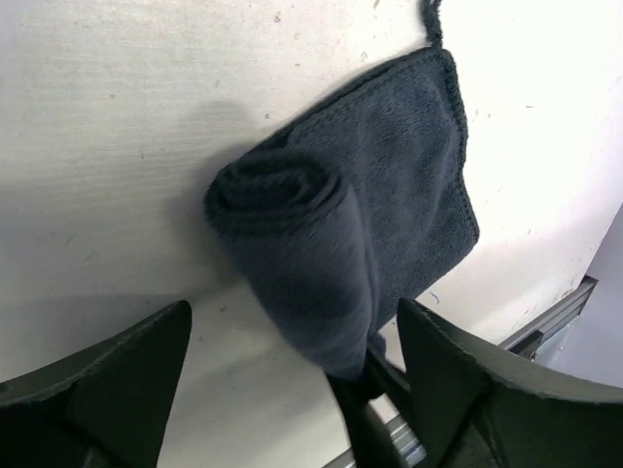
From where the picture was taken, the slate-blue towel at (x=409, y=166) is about 0.183 meters away.
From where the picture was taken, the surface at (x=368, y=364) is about 0.184 meters away.
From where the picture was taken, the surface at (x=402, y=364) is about 0.298 meters away.
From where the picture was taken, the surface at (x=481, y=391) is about 0.077 meters away.
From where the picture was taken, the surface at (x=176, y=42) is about 0.110 meters away.
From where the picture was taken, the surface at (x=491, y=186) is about 0.267 meters away.
